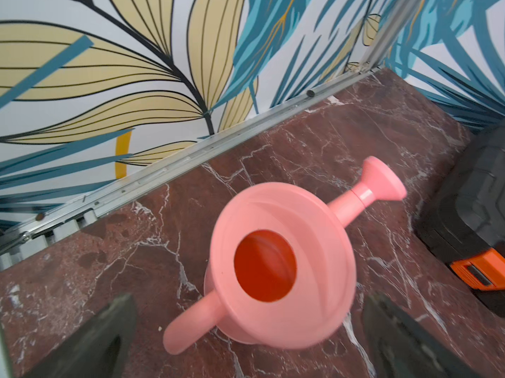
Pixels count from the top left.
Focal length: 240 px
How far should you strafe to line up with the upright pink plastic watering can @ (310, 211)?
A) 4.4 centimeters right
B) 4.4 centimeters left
A
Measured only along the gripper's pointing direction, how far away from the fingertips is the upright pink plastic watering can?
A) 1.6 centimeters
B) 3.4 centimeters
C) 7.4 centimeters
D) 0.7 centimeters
C
